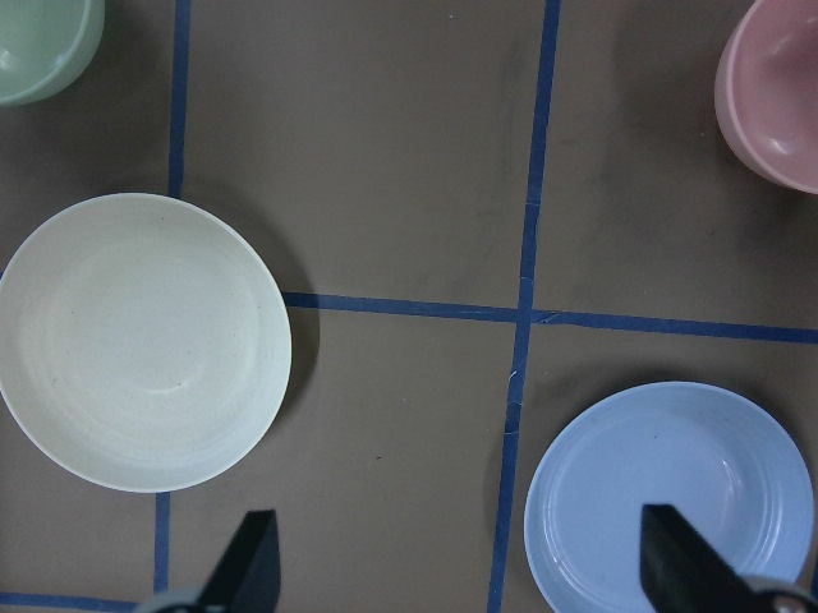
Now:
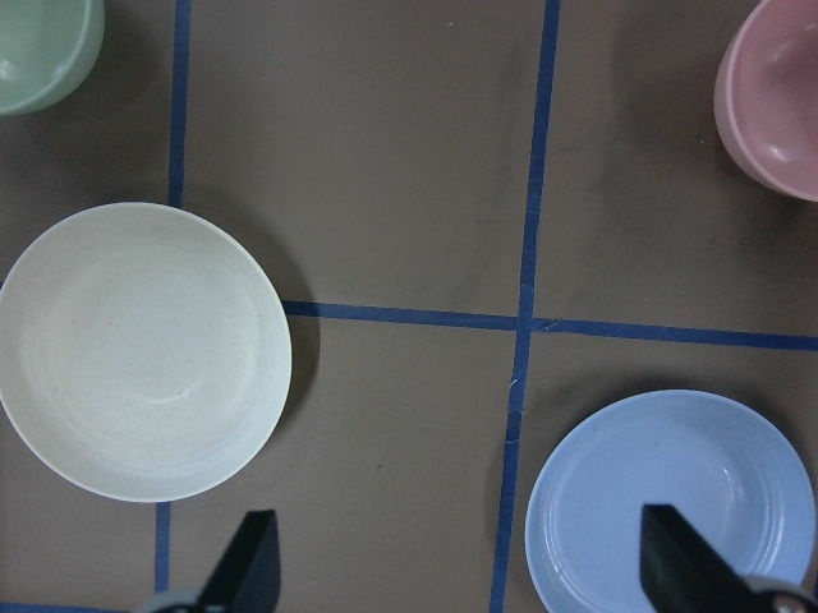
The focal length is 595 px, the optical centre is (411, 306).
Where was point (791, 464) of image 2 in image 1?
[789, 456]
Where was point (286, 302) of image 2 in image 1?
[286, 293]
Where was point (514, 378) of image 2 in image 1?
[514, 370]
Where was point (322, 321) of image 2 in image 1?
[322, 312]
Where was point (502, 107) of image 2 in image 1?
[503, 99]
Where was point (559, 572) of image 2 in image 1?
[557, 563]
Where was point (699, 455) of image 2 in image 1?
[698, 447]
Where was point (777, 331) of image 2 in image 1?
[776, 323]
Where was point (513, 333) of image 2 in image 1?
[512, 325]
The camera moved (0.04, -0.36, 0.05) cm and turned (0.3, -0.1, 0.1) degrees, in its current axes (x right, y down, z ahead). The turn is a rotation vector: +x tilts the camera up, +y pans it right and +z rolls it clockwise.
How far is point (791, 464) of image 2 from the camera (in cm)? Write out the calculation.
Same point in image 1: (789, 456)
Lens distortion: small
Without the rotation = (789, 456) rotated by (-0.3, 0.1, -0.1) degrees = (791, 459)
Parallax in y = 459 - 464 = -5 px, too small to triangulate
Depth: about 40.6 cm
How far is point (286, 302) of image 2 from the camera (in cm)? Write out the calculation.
Same point in image 1: (286, 293)
Lens distortion: small
Without the rotation = (286, 293) rotated by (-0.3, 0.1, -0.1) degrees = (287, 296)
Parallax in y = 296 - 302 = -6 px, too small to triangulate
Depth: about 41.5 cm
